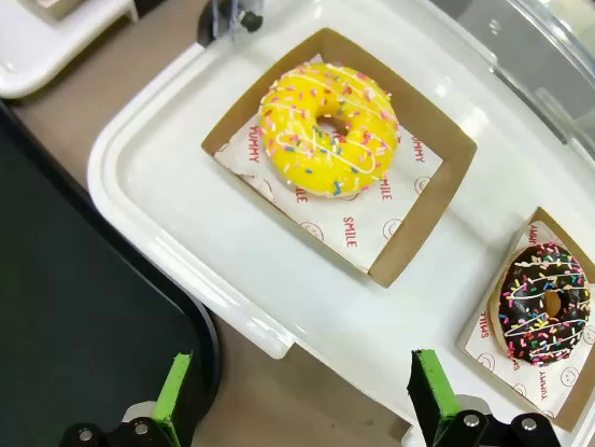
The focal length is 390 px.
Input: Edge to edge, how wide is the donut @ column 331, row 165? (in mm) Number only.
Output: 90
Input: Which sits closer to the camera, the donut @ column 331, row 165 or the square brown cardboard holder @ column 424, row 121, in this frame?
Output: donut
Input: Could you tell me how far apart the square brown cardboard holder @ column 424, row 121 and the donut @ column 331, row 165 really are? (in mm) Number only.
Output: 90
